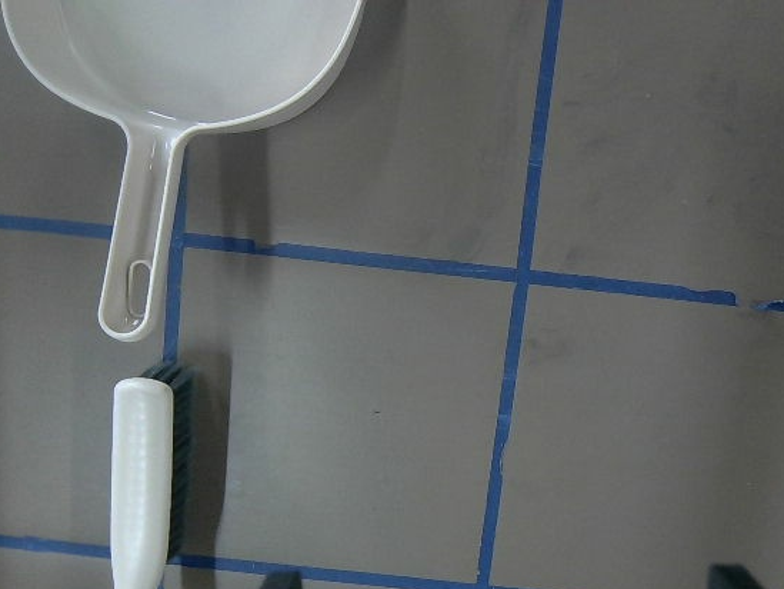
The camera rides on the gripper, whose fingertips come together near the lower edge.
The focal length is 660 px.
The fingertips would draw even with the white brush at x=144, y=501 after a forward move of 26.9 centimetres.
For the TCP to aim directly at the white dustpan at x=177, y=59, the required in-plane correction is 20.0 centimetres to the left and 22.3 centimetres up.
To be level with the white dustpan at x=177, y=59, the gripper must still advance 30.8 centimetres.
The left/right displacement of the white brush at x=144, y=501 relative to the tool tip is 21.6 centimetres to the left.
